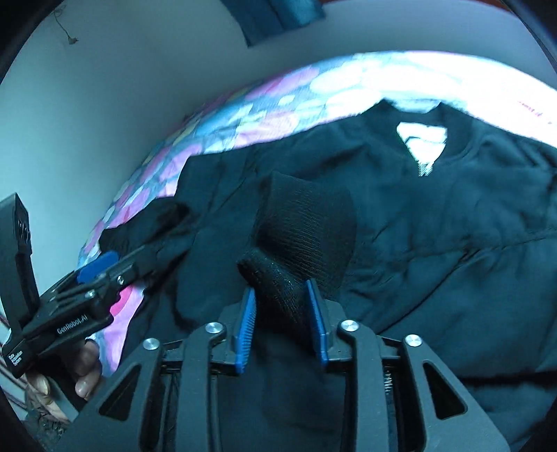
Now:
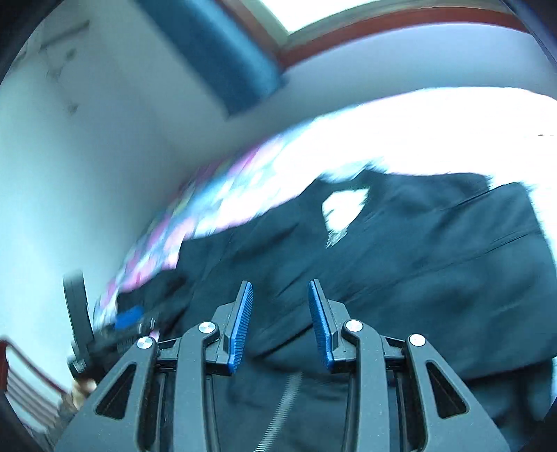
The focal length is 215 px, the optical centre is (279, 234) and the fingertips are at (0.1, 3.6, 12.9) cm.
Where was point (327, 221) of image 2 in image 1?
[409, 148]
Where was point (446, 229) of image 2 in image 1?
[552, 193]
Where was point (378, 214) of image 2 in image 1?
[473, 154]
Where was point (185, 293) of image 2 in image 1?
[185, 231]
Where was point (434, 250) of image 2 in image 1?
[547, 211]
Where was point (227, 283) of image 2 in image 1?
[247, 222]
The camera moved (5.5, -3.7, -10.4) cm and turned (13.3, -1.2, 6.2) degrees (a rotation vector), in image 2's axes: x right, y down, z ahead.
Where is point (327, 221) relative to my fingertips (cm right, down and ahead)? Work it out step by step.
Same point in image 1: (409, 148)
Lens distortion: too large to triangulate
Estimated depth ≈ 28.6 cm
Right of the camera = (x - centre x) · depth / focal length = (327 - 279) · 28.6 / 215 = 6.4 cm
Down from the camera = (y - centre y) · depth / focal length = (221 - 234) · 28.6 / 215 = -1.7 cm
From the fingertips = (right, down, depth) - fingertips = (6.4, -1.7, 28.6) - (0.1, 3.6, 12.9) = (6.3, -5.3, 15.7) cm
Between the fingers? no
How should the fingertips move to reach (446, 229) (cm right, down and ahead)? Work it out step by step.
Same point in image 1: (552, 193)
Lens distortion: too large to triangulate
Estimated depth ≈ 16.6 cm
Right of the camera ≈ 16.7 cm
Down from the camera ≈ -0.4 cm
From the fingertips = (right, down, depth) - fingertips = (16.7, -0.4, 16.6) - (0.1, 3.6, 12.9) = (16.6, -4.0, 3.7) cm
Between the fingers? no
